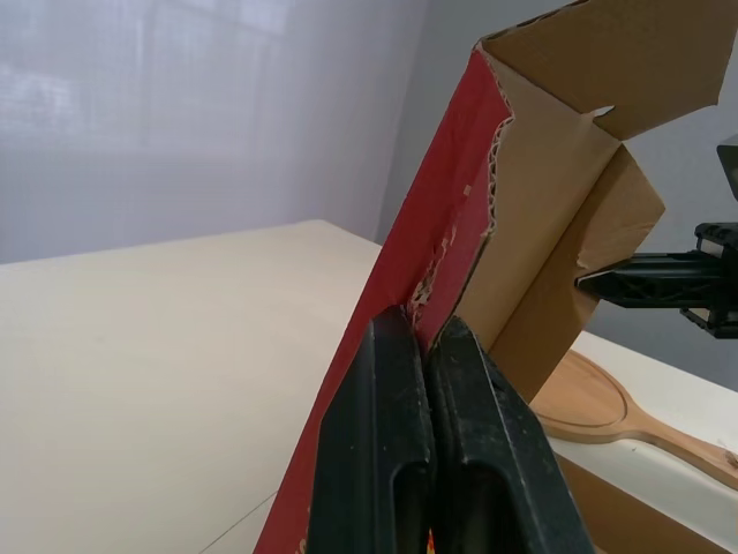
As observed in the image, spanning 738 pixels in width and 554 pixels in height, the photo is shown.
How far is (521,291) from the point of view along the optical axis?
10.33 inches

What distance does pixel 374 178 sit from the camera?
0.93m

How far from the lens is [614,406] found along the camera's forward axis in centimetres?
45.5

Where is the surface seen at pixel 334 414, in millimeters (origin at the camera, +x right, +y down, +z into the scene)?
(-5, 19, 64)

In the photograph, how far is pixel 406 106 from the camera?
3.005ft

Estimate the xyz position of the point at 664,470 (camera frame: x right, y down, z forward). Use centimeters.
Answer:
(25.5, 16.7, 39.7)

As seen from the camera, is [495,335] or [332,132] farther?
[332,132]

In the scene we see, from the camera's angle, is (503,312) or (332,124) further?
(332,124)

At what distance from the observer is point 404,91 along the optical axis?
91.5cm

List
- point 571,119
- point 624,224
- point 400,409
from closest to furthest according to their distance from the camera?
point 400,409 < point 571,119 < point 624,224

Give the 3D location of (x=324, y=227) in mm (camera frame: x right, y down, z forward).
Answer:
(-90, -95, 864)

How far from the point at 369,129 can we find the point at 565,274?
69.1cm

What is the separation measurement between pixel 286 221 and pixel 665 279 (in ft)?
2.22

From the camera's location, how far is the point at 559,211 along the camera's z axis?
23.3cm

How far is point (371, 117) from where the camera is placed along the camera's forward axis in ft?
2.86

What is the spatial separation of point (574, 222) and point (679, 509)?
0.27 meters

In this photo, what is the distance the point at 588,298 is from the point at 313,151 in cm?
64.6

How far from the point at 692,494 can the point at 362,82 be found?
0.76 m

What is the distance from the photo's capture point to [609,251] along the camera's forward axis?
0.25m

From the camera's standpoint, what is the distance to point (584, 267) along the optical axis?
254 mm

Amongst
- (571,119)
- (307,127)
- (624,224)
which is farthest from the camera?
(307,127)

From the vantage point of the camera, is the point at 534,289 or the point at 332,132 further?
the point at 332,132

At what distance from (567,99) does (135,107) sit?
0.59 meters
